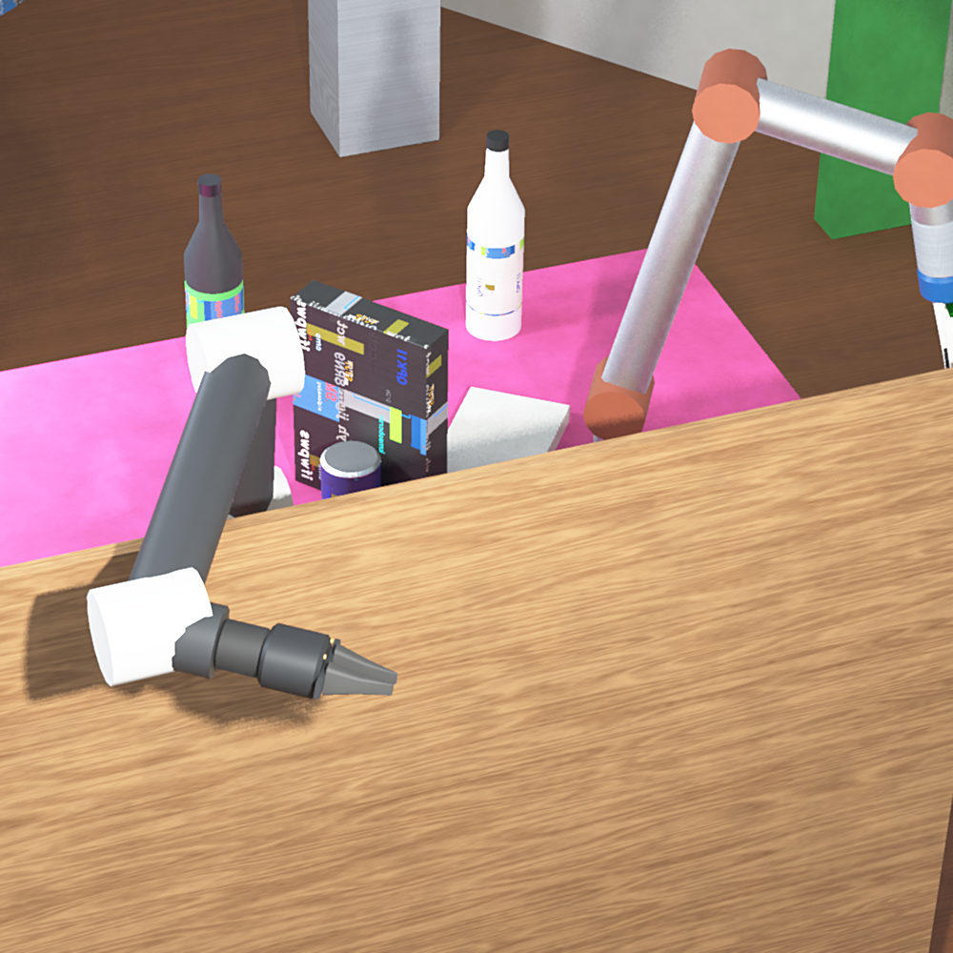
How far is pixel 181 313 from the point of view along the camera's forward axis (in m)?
5.633

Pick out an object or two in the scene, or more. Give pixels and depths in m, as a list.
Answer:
- box (369, 385): 3.606 m

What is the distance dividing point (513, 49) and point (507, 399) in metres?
2.744

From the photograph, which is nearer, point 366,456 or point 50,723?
point 50,723

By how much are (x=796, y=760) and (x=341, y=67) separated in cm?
272.3

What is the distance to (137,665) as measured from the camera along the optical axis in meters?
2.888

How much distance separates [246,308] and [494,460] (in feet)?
6.435

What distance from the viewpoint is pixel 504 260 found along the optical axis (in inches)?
155.80

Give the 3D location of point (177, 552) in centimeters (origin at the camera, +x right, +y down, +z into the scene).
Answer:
(-30.0, 7.6, 295.7)

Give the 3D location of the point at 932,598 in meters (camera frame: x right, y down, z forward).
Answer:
(0.547, 0.146, 3.531)

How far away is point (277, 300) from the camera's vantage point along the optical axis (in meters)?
5.672

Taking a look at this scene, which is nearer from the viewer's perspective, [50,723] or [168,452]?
[50,723]

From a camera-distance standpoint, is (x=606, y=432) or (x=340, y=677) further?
(x=606, y=432)

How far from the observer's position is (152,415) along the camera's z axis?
388.0 cm

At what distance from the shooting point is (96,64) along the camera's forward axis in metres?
6.405

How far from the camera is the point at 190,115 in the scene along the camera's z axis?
20.450 feet

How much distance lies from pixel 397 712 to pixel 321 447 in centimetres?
50.1

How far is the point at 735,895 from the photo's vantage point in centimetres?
372.0
